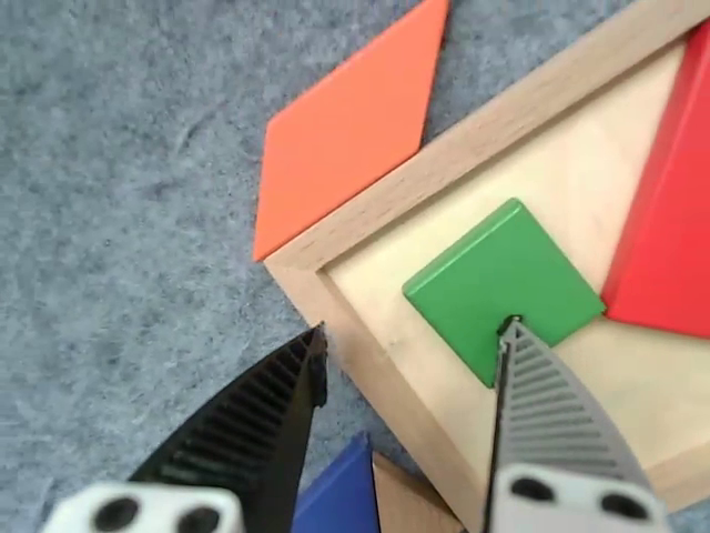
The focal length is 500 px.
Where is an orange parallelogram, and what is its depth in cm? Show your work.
Position in the image: (343, 121)
Opposite edges: (316, 83), (385, 174)
Size in pixels = √((385 - 316)² + (174 - 83)²) = 114 px
Actual size ≈ 2.5 cm
Depth = focal length · actual size / size in pixels = 500 · 2.5 / 114 = 11.0 cm
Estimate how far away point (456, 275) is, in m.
0.119
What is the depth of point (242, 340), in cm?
14.1
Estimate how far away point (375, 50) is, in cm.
10.8
